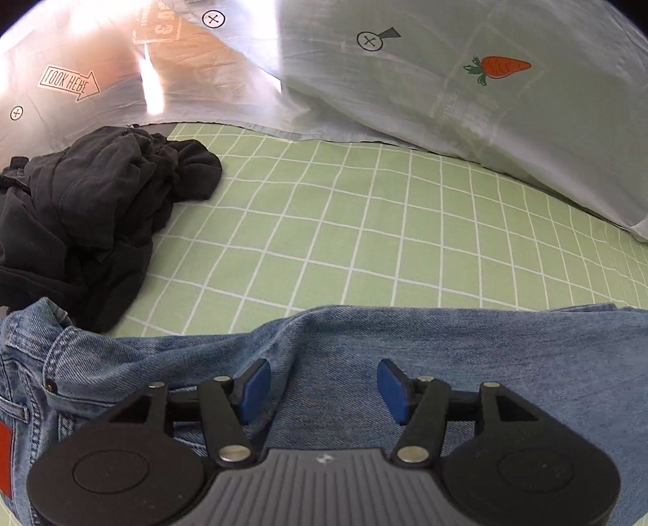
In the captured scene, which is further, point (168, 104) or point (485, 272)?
point (168, 104)

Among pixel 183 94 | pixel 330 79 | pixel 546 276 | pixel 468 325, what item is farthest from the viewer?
pixel 183 94

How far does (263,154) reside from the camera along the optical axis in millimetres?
343

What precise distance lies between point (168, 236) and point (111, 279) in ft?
0.26

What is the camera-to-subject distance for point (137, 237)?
0.771 ft

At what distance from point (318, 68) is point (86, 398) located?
377mm

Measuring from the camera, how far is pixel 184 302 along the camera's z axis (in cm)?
23.7

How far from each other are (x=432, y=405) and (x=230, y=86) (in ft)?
1.46

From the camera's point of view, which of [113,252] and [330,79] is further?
[330,79]

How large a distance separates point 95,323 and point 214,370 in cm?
13.9

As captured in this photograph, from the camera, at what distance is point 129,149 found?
0.21 meters

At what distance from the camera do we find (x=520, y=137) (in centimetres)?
26.4

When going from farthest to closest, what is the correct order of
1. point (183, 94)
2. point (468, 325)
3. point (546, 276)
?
point (183, 94) → point (546, 276) → point (468, 325)

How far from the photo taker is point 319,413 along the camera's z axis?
174 mm

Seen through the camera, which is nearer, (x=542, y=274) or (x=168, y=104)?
(x=542, y=274)

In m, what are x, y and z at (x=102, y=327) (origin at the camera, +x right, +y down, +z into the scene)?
(-0.191, 0.037, 0.213)

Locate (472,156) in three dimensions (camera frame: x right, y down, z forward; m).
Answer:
(0.193, -0.162, 0.318)

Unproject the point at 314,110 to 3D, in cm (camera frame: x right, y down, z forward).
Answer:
(-0.6, -22.2, 33.6)

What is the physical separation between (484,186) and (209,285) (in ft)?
1.05

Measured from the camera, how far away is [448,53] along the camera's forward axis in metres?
0.21

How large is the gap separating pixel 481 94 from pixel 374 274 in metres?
0.23

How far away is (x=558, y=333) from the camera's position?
189 mm

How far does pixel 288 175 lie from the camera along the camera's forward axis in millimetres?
317
